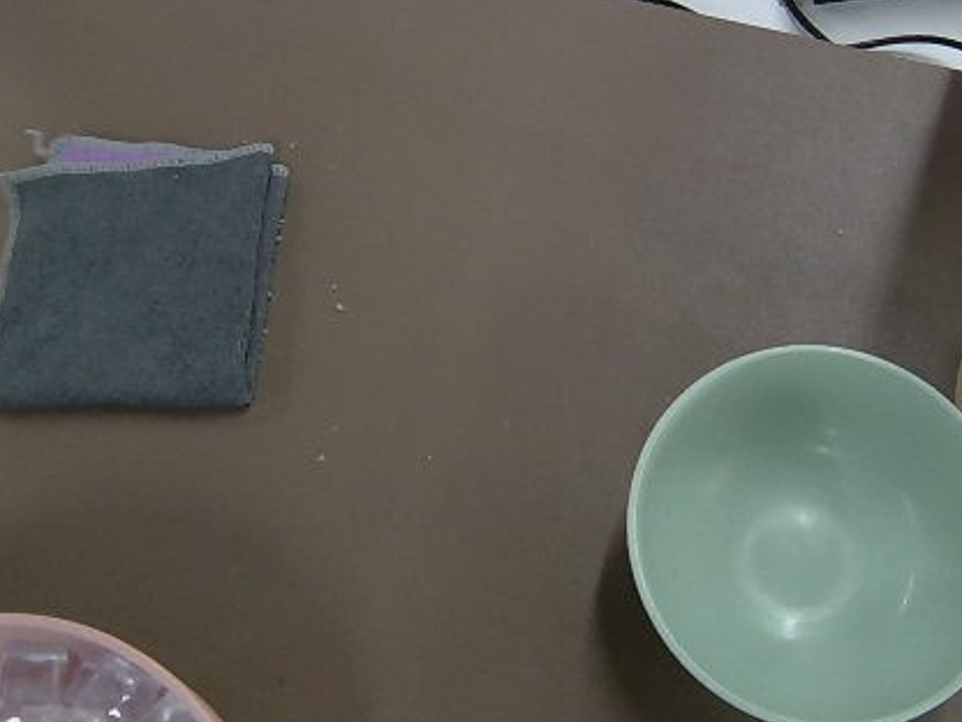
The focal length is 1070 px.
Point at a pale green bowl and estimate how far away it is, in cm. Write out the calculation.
Position in the image: (824, 544)
Edges: (692, 671), (955, 408)
Size in the image = √((955 - 692)² + (671 - 408)²) = 372 px
True size ≈ 13.2 cm
Depth = focal length × true size / size in the image = 1070 × 13.2 / 372 = 38.0 cm
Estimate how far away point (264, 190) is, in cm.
48.8
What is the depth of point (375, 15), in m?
0.530
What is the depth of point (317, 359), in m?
0.468
